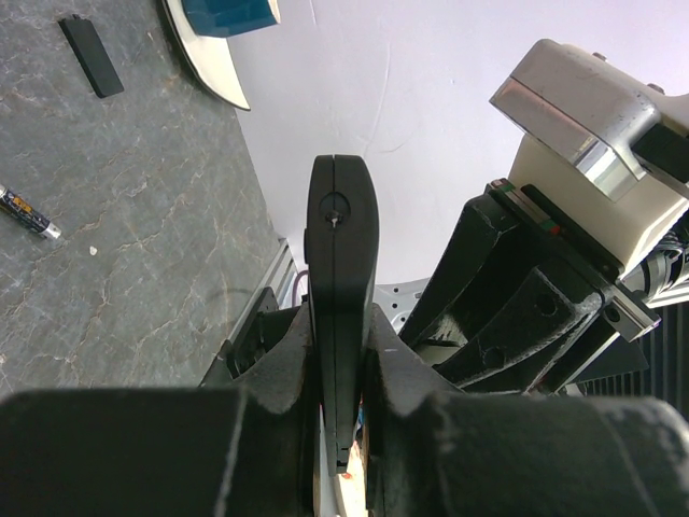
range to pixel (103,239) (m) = 0.30
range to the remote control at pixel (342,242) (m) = 0.08
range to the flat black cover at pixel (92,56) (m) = 0.33
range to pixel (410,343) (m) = 0.19
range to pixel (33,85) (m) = 0.27
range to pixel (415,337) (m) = 0.19
